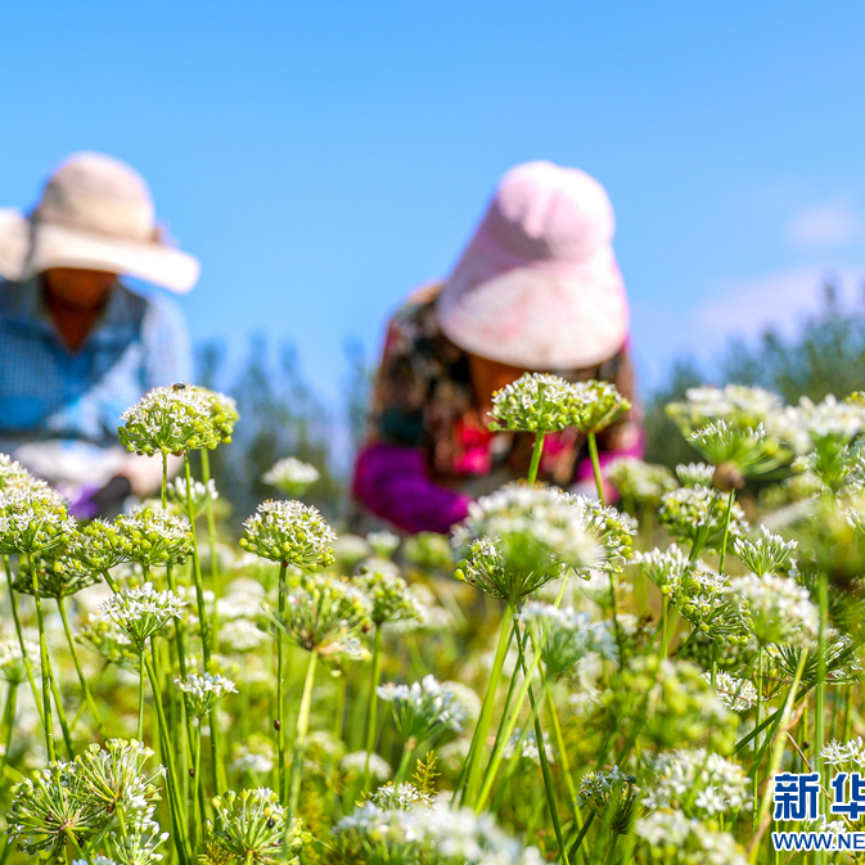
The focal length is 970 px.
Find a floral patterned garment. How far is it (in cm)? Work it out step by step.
Location: (459, 428)
Opposite edges: (369, 426), (642, 433)
Size in the image = √((642 − 369)² + (433 − 426)²) = 273 px
Real size ≈ 49.4 cm
Distance from the camera = focal length × real size / size in the image = 970 × 49.4 / 273 = 175.5 cm
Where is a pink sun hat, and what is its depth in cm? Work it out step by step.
Location: (539, 274)
Opposite edges: (521, 366), (562, 169)
Size in the image = √((562 − 521)² + (366 − 169)²) = 201 px
Real size ≈ 30.7 cm
Distance from the camera = focal length × real size / size in the image = 970 × 30.7 / 201 = 148.2 cm
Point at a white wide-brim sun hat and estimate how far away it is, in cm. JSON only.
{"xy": [82, 228], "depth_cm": 165.0}
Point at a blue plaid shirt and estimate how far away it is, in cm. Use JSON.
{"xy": [50, 372], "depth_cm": 165.5}
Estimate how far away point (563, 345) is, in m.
1.403
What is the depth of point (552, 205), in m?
1.489
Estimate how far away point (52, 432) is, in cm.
164.5
